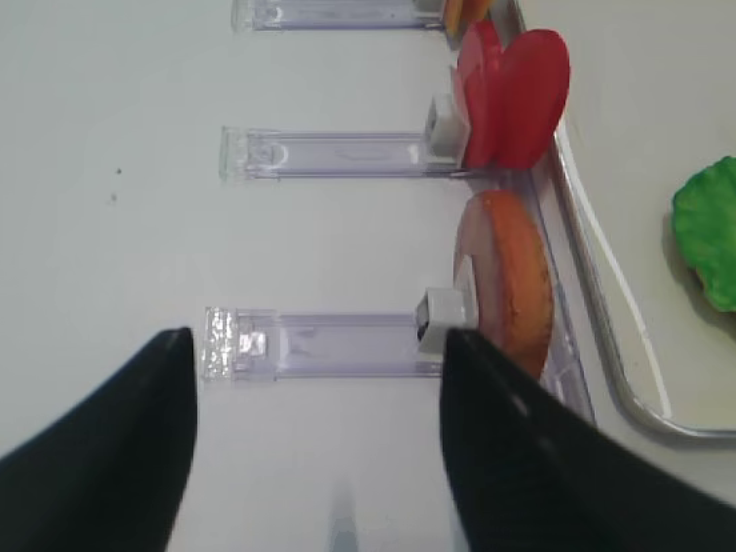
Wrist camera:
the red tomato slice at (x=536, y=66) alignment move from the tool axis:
11.4 centimeters right; 1.3 centimeters up
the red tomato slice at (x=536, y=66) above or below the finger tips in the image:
above
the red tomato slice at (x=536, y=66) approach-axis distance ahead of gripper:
23.2 centimeters
